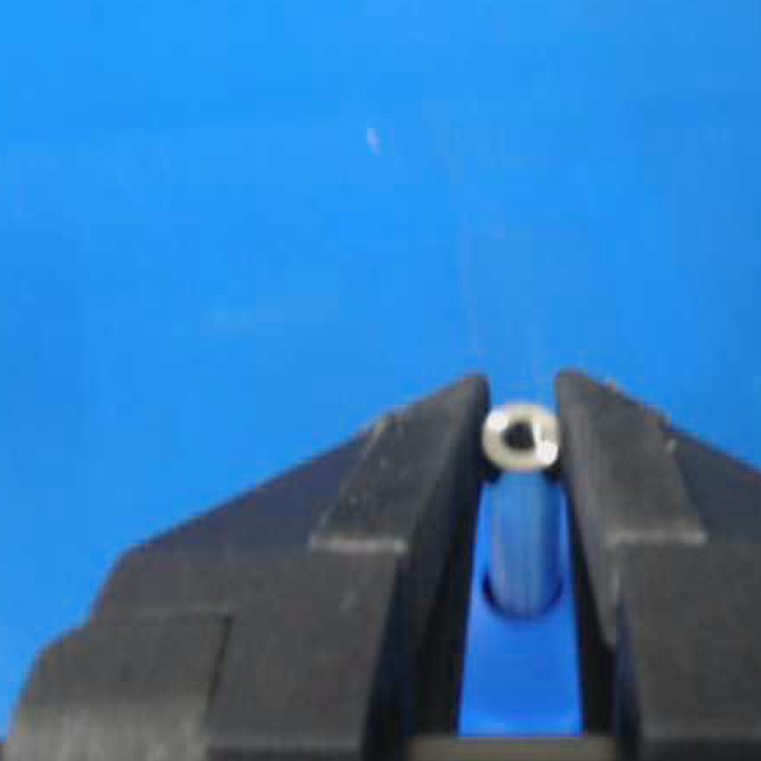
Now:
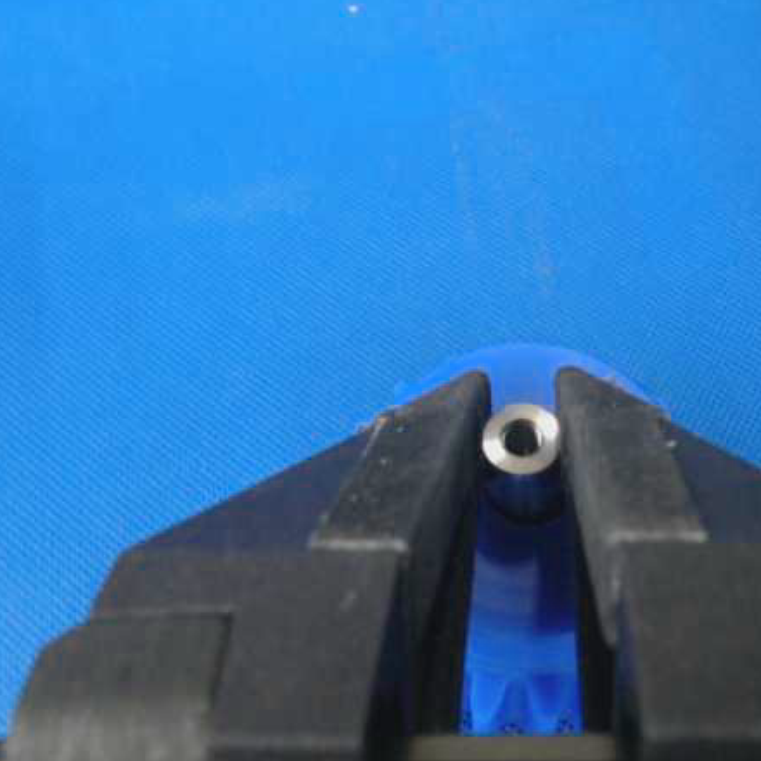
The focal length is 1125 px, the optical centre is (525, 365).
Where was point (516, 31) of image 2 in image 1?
[510, 145]
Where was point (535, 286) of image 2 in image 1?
[531, 381]
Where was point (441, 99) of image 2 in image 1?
[443, 210]
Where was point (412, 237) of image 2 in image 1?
[418, 339]
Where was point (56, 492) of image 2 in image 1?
[99, 582]
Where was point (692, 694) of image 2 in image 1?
on the gripper
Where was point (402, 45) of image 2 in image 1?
[406, 161]
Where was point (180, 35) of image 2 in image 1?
[205, 156]
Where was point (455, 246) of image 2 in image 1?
[458, 346]
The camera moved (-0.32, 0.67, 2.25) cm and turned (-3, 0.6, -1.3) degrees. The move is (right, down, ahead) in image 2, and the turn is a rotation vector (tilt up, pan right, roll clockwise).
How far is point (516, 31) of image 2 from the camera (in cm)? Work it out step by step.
Same point in image 1: (510, 145)
Lens distortion: small
Corrected for the turn = (510, 145) rotated by (3, -0.6, 1.3) degrees = (504, 83)
Shift in y = 83 - 31 = 52 px
Pixels from centre = 83 - 365 = -282 px
Depth = (focal length * move down - pixels from centre * move ahead) / shift = (1125 * 0.67 - (-282) * 2.25) / 52 = (753.75 - (-634.5)) / 52 = 1388.25 / 52 = 26.7 cm
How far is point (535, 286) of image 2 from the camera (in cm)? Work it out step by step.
Same point in image 1: (531, 381)
Lens distortion: small
Corrected for the turn = (531, 381) rotated by (3, -0.6, 1.3) degrees = (520, 322)
Shift in y = 322 - 286 = 36 px
Pixels from centre = 322 - 365 = -43 px
Depth = (focal length * move down - pixels from centre * move ahead) / shift = (1125 * 0.67 - (-43) * 2.25) / 36 = (753.75 - (-96.75)) / 36 = 850.5 / 36 = 23.6 cm
